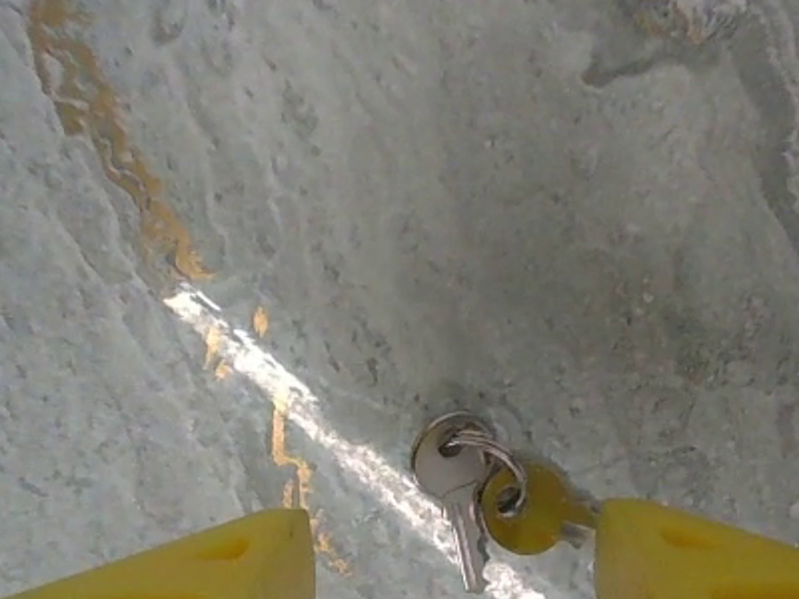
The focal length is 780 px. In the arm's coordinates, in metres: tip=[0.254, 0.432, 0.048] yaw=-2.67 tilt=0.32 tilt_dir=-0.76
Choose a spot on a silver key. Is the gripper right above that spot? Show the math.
Silver key: at (454, 476)
Where the gripper would land: (473, 445)
Gap right in the picture ≈ -0.004 m
Gap up in the picture ≈ -0.005 m
Picture right, in the arm's axes = (cos(yaw), sin(yaw)) = (cos(-2.67), sin(-2.67)) = (-0.891, -0.454)
Picture up, in the arm's axes = (-sin(yaw), cos(yaw)) = (0.454, -0.891)
Move = gap right × picture right + gap up × picture up = -0.004 × (-0.891, -0.454) + (-0.005) × (0.454, -0.891) = (0.001, 0.006) m
Goal = tip + move = (0.254, 0.432) + (0.001, 0.006) = (0.255, 0.438) m
Distance to move = √(0.001² + 0.006²) = 0.006 m
Lined up (within 0.02 m)? 0.006 < 0.02, so yes
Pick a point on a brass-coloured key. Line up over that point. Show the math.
Brass-coloured key: at (528, 504)
Where the gripper would land: (473, 445)
Gap right in the picture ≈ 0.008 m
Gap up in the picture ≈ -0.008 m
Picture right, in the arm's axes = (cos(yaw), sin(yaw)) = (cos(-2.67), sin(-2.67)) = (-0.891, -0.454)
Picture up, in the arm's axes = (-sin(yaw), cos(yaw)) = (0.454, -0.891)
Move = gap right × picture right + gap up × picture up = 0.008 × (-0.891, -0.454) + (-0.008) × (0.454, -0.891) = (-0.011, 0.003) m
Goal = tip + move = (0.254, 0.432) + (-0.011, 0.003) = (0.243, 0.435) m
Distance to move = √((-0.011)² + 0.003²) = 0.011 m
Lined up to begin with (within 0.02 m)? 0.011 < 0.02, so yes
